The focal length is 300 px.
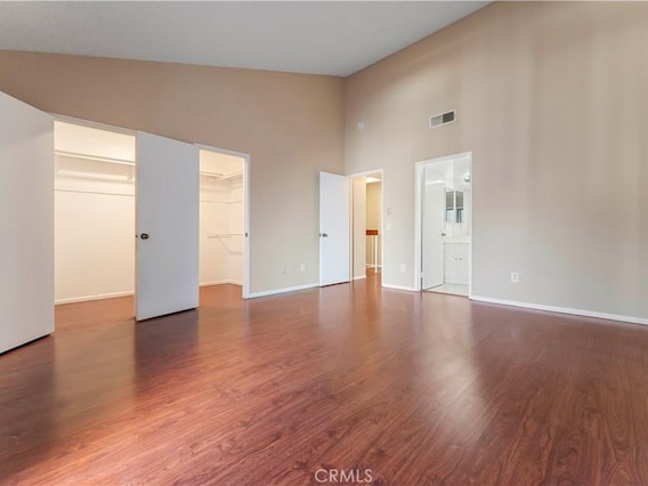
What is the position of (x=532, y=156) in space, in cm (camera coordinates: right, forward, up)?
(251, 365, 104)

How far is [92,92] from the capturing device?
303 cm

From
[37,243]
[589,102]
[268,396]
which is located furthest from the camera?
[589,102]

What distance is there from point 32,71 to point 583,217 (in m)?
5.61

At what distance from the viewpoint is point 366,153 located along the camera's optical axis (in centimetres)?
546

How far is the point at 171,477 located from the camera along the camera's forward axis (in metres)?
1.12

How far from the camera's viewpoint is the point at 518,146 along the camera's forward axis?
374 centimetres

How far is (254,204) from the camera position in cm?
445

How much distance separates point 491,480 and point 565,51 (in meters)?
4.36

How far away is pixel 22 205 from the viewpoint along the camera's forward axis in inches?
96.1

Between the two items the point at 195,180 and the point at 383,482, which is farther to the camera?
the point at 195,180

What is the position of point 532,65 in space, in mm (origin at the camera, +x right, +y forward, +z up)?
(2510, 3642, 2137)

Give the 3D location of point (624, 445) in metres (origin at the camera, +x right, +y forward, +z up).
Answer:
(1.28, 1.28, -0.86)

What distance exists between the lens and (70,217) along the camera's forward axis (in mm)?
4104

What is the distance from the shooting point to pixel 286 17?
133 inches

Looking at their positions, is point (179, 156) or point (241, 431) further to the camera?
point (179, 156)

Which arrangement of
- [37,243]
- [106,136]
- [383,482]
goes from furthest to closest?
[106,136] > [37,243] > [383,482]

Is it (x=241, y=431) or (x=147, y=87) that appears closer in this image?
(x=241, y=431)

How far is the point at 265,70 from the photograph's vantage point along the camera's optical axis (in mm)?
4480

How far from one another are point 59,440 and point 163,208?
2.49 meters

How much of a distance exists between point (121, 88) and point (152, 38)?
62 centimetres

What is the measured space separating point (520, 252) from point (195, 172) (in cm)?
411

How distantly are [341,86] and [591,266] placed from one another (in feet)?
15.7
